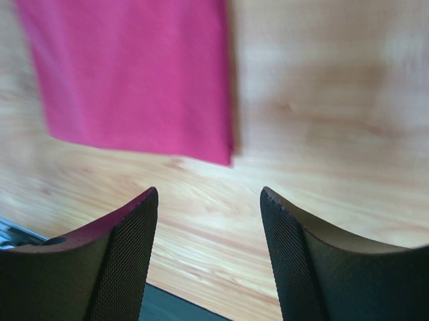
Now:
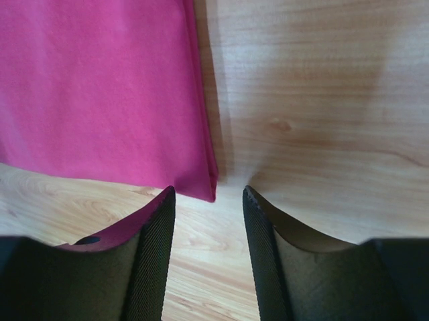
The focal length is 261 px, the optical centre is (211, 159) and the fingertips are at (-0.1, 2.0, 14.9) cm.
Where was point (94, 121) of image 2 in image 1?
[143, 102]
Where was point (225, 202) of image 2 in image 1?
[238, 171]
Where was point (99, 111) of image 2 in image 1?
[148, 94]
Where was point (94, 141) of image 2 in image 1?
[141, 118]
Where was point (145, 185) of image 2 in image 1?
[177, 154]
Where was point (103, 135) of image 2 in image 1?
[149, 113]
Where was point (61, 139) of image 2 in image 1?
[114, 116]
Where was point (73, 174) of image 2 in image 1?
[118, 145]
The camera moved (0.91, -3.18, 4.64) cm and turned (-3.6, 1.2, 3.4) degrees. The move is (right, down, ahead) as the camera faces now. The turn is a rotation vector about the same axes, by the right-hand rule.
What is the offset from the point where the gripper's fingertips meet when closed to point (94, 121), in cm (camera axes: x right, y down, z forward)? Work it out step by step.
In image 1: (143, 102)
Lens distortion: small
Without the rotation = (143, 102) rotated by (3.6, -1.2, -3.4) degrees = (132, 89)
Shift in x = 132 - 94 = 38 px
Pixels from centre = 132 - 211 = -79 px
Depth = (focal length × move right - pixels from centre × move ahead) / shift = (261 × 0.91 - (-79) × 4.64) / 38 = (237.51 - (-366.56)) / 38 = 604.07 / 38 = 15.9 cm
Right of the camera = (x - centre x) × depth / focal length = (94 - 211) × 15.9 / 261 = -7.1 cm
Down from the camera = (y - centre y) × depth / focal length = (121 - 159) × 15.9 / 261 = -2.3 cm
Offset = (right, down, depth) - fingertips = (-7.1, -2.3, 15.9) - (-0.1, 2.0, 14.9) = (-7.0, -4.3, 1.0) cm
Between the fingers? no
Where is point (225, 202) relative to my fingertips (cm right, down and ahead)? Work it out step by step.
In image 1: (238, 171)
Lens distortion: small
Without the rotation = (238, 171) rotated by (3.6, -1.2, -3.4) degrees = (233, 153)
Shift in y = 153 - 202 = -49 px
Pixels from centre = 153 - 159 = -6 px
Depth = (focal length × move down - pixels from centre × move ahead) / shift = (261 × (-3.18) - (-6) × 4.64) / (-49) = (-829.98 - (-27.84)) / (-49) = -802.14 / (-49) = 16.4 cm
Right of the camera = (x - centre x) × depth / focal length = (225 - 211) × 16.4 / 261 = 0.9 cm
Down from the camera = (y - centre y) × depth / focal length = (202 - 159) × 16.4 / 261 = 2.7 cm
Offset = (right, down, depth) - fingertips = (0.9, 2.7, 16.4) - (-0.1, 2.0, 14.9) = (1.0, 0.7, 1.5) cm
Between the fingers? maybe
